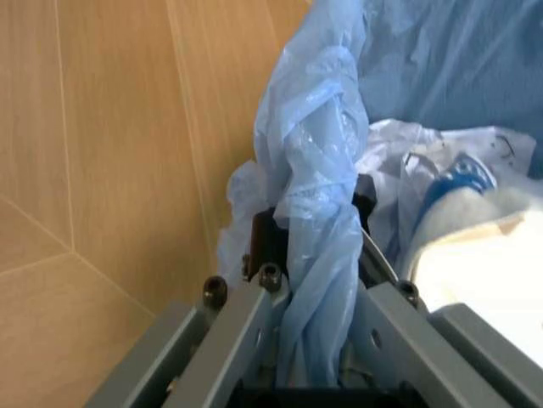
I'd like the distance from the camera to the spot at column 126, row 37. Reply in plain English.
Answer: Estimated at 0.382 m.
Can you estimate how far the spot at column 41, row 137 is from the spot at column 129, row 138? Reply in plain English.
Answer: About 0.101 m.
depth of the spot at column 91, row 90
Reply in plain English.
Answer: Roughly 0.358 m.
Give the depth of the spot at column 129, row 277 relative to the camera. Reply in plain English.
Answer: About 0.311 m.
